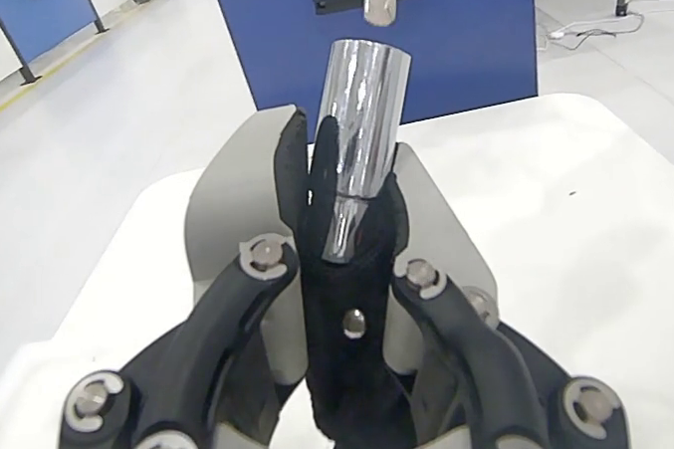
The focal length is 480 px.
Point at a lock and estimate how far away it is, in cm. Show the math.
Pixel: (359, 126)
Opposite edges: (333, 260), (373, 41)
Size in the image = √((373 - 333)² + (260 - 41)²) = 223 px
Actual size ≈ 5.3 cm
Distance = focal length × actual size / size in the image = 480 × 5.3 / 223 = 11.4 cm
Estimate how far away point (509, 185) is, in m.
0.475
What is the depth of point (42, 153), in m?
2.536
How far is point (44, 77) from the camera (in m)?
4.021
